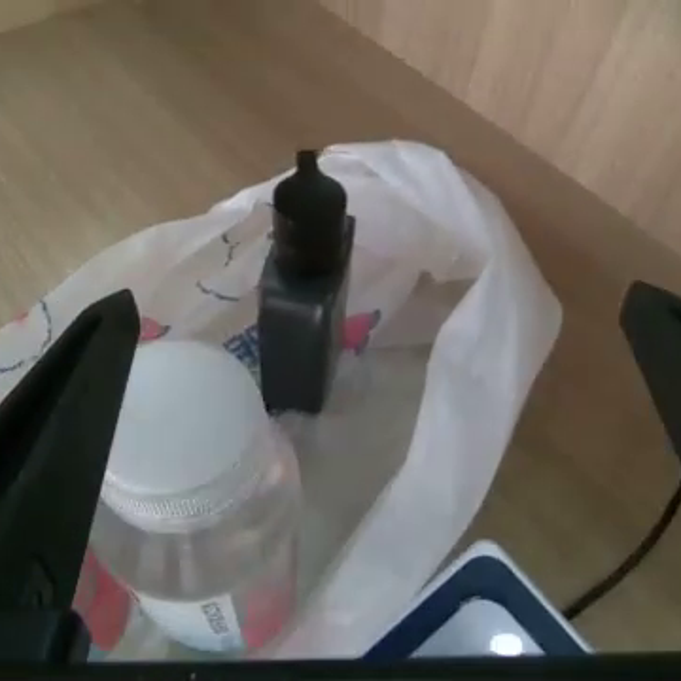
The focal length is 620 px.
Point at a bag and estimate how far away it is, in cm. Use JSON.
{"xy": [392, 526], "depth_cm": 23.1}
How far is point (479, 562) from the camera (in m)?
0.242
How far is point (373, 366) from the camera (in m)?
0.353
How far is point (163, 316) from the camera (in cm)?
34.4
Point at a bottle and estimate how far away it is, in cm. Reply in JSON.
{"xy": [303, 280], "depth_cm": 27.3}
